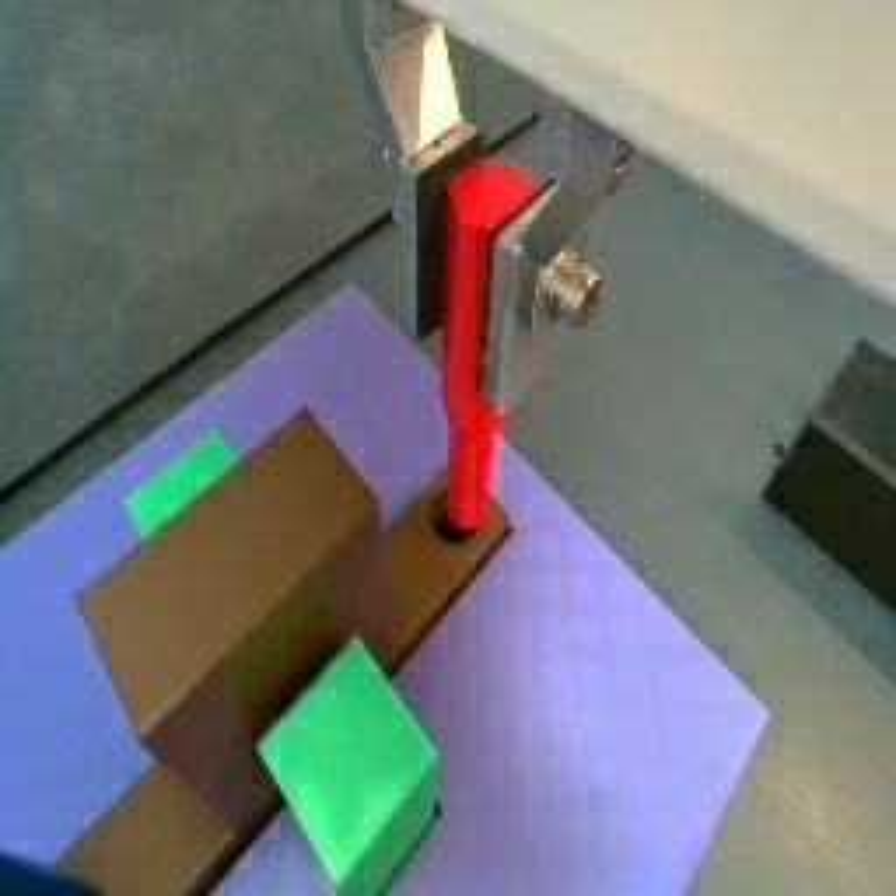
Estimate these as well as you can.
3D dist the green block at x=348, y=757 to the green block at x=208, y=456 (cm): 8.0
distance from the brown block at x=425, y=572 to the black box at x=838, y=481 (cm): 20.7
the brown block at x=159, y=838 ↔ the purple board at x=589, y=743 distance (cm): 13.4
